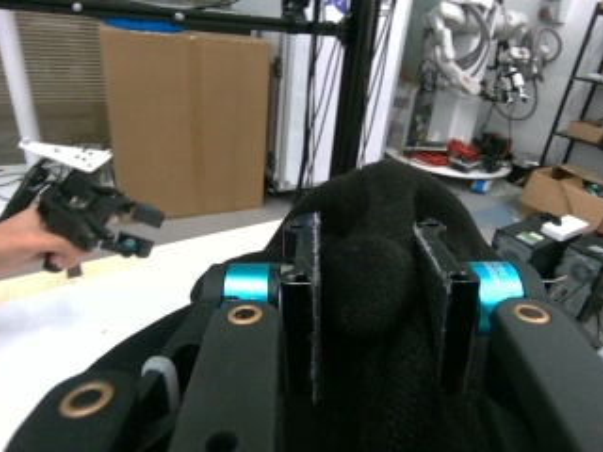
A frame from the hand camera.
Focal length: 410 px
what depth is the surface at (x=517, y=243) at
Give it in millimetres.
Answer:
1503
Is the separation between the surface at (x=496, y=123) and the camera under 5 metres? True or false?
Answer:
true
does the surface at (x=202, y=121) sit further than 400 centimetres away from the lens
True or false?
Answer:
false
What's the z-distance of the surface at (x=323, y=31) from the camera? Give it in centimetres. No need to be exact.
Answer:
128
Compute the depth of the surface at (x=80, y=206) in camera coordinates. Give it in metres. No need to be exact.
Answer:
0.48
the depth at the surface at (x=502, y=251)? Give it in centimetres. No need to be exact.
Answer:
156
